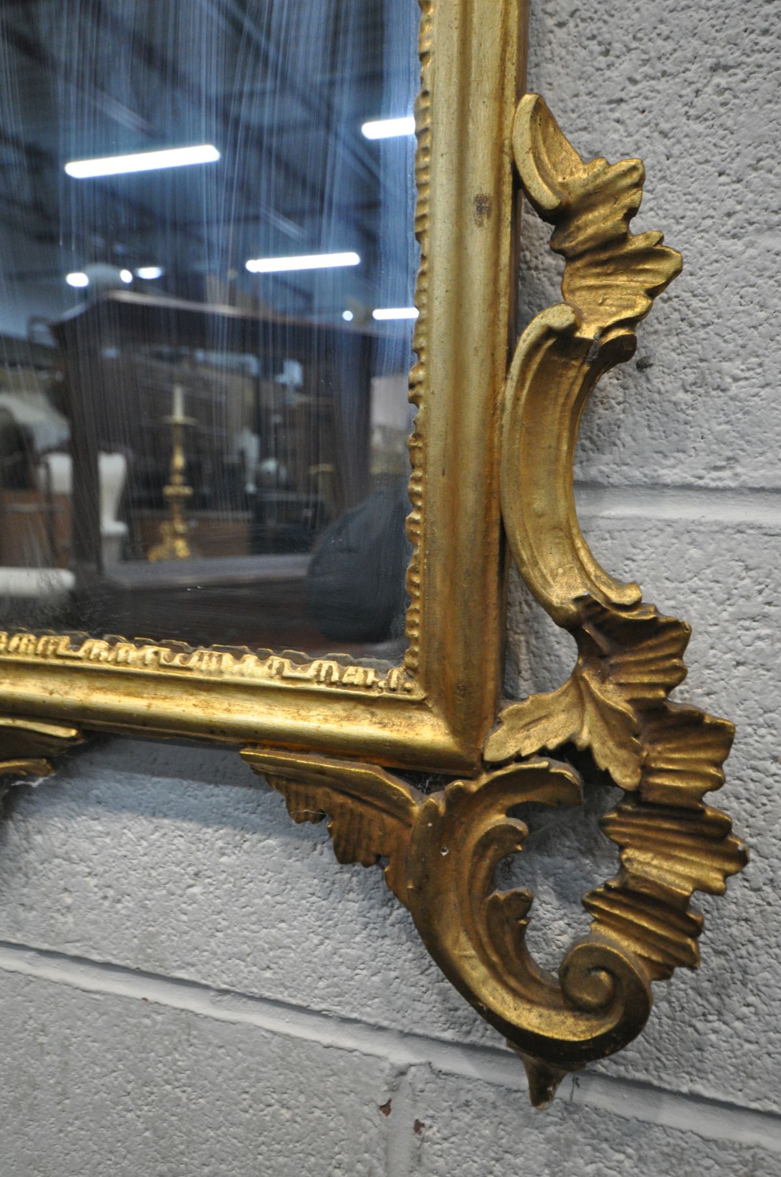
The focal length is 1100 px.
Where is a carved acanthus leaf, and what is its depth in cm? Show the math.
Location: (347, 806)
Edge pixels: (248, 748), (406, 844)
Apparent size = sqrt((406 - 248)^2 + (844 - 748)^2) = 185 px
Actual size ≈ 6.3 cm
Distance = focal length * actual size / apparent size = 1100 * 6.3 / 185 = 37.5 cm
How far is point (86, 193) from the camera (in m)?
0.40
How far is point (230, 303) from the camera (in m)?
0.39
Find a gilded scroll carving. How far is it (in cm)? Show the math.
Location: (562, 717)
Edge pixels: (541, 103), (541, 1105)
Apparent size = 1105 - 103 = 1002 px
Actual size ≈ 31.2 cm
Distance = focal length * actual size / apparent size = 1100 * 31.2 / 1002 = 34.3 cm
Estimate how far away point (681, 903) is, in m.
0.34
